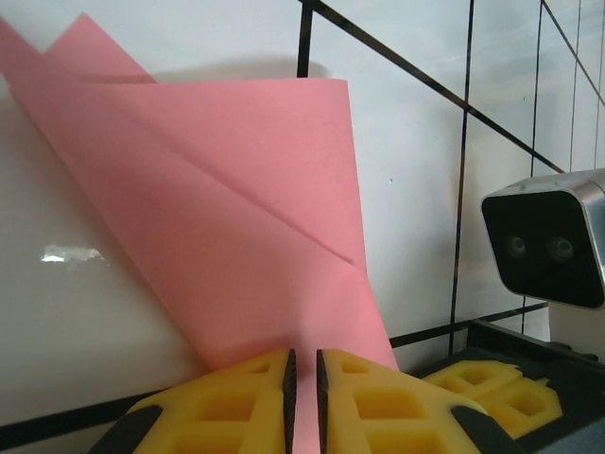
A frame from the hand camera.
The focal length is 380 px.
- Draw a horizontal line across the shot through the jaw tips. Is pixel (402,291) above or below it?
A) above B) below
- A
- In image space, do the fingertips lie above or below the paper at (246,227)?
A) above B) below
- B
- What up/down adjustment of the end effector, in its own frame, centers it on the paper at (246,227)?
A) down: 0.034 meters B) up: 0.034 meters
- B
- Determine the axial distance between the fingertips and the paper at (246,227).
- 0.010 meters
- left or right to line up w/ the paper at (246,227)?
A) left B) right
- A
